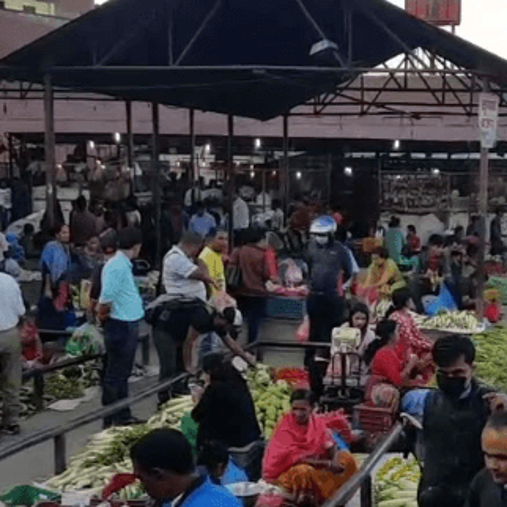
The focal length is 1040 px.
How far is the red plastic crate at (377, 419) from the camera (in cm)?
922.7
